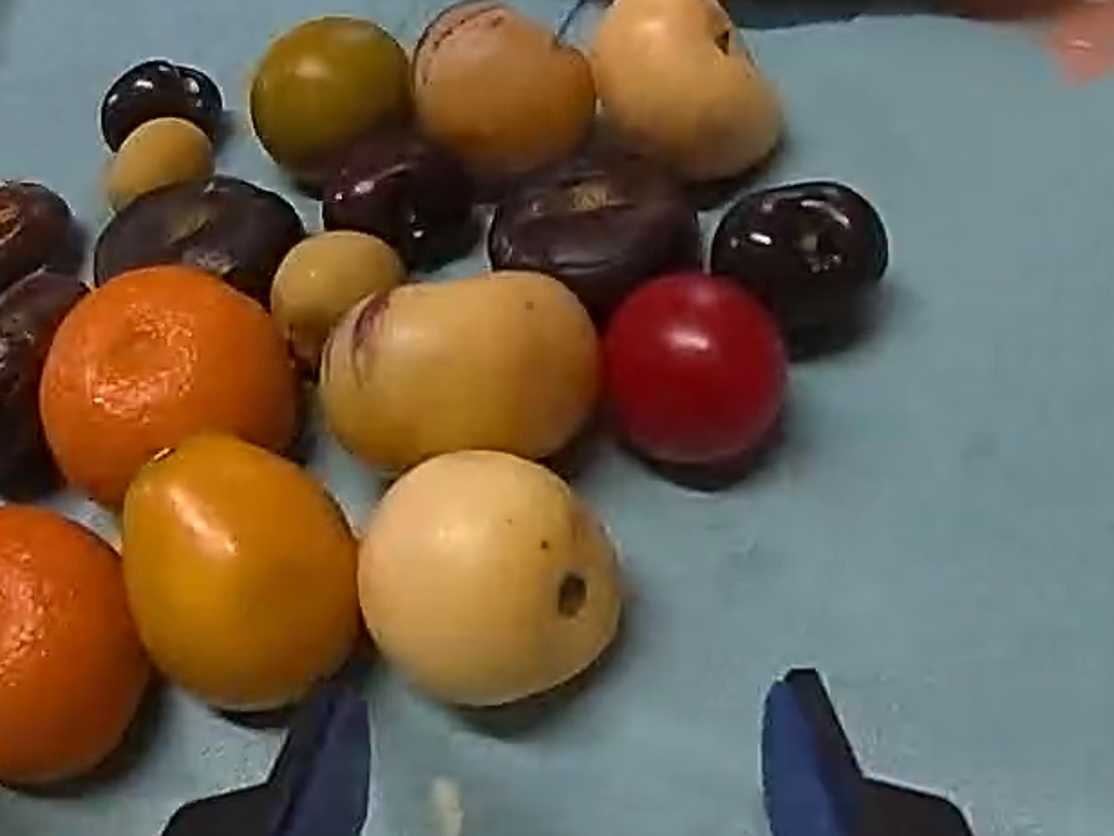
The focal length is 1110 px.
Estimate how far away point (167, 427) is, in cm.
17.3
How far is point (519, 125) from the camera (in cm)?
22.4
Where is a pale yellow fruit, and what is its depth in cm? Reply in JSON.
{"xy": [489, 574], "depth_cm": 14.8}
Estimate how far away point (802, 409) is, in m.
0.195
